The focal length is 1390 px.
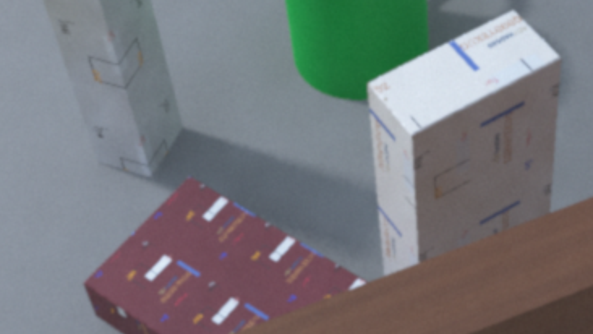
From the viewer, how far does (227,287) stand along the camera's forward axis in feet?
2.56

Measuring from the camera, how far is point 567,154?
86.1cm

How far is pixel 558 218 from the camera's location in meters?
0.30

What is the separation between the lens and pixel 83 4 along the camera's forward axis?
76.7 centimetres

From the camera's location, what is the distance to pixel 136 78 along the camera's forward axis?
2.707 ft

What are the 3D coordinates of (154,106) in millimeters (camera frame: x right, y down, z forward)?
(-87, -37, 858)

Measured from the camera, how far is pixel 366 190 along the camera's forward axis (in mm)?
859

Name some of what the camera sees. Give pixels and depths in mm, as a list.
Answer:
- mug (360, 12): 841 mm

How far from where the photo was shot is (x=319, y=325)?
0.28 m

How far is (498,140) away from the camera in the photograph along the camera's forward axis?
695mm
